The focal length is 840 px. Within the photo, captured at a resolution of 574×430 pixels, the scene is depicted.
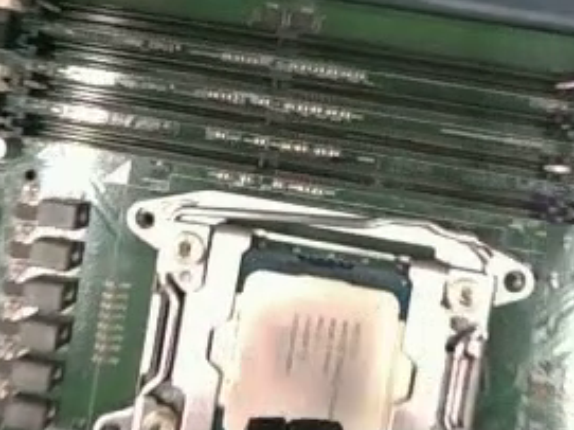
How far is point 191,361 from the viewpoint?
0.22m

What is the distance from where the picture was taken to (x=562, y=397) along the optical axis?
0.22m

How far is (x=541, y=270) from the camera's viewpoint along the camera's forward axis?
22.0 centimetres

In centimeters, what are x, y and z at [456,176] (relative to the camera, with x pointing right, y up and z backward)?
(4.3, 1.0, -21.7)

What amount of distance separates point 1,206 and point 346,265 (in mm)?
92

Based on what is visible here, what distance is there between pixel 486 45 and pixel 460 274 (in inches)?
2.30

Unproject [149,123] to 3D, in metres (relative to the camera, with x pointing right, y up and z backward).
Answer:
(-0.036, 0.024, -0.218)

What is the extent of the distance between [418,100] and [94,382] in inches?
4.42

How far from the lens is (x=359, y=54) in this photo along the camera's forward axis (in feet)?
0.71

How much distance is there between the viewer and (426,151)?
0.710ft

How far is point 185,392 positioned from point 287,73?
0.282 ft

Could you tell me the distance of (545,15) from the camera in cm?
19.6

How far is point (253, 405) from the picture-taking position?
8.52 inches

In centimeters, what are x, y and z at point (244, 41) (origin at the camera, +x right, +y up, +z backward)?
(-1.1, 4.5, -21.6)

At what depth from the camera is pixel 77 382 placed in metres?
0.22

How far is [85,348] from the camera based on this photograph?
0.22 metres

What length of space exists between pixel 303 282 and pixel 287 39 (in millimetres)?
62
